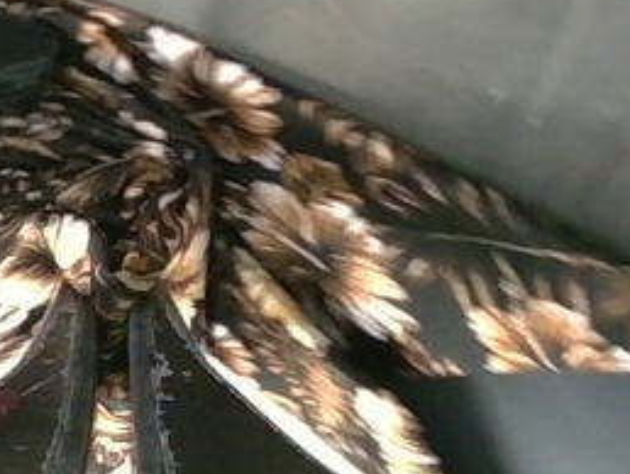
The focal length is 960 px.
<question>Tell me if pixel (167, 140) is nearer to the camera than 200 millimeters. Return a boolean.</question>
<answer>True</answer>
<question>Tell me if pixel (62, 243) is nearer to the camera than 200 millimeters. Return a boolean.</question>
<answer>True</answer>
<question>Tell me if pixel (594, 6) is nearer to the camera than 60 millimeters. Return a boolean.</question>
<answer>False</answer>
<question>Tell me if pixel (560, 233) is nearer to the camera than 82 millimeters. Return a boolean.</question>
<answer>False</answer>
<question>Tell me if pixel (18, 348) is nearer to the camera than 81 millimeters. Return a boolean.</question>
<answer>False</answer>
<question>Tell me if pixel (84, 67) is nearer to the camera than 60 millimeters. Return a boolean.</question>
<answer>False</answer>
